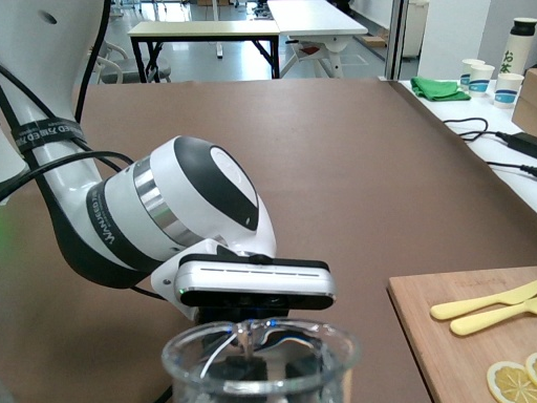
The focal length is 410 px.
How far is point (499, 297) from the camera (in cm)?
49.9
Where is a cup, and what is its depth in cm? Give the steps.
Pixel: (509, 83)
Endpoints: (505, 108), (511, 73)
Size in the image = sqrt((511 - 505)^2 + (108 - 73)^2) = 36 px
Real size ≈ 9.8 cm
Depth = focal length * real size / size in the image = 410 * 9.8 / 36 = 111.6 cm
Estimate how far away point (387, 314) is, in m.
0.51
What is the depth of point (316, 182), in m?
0.79
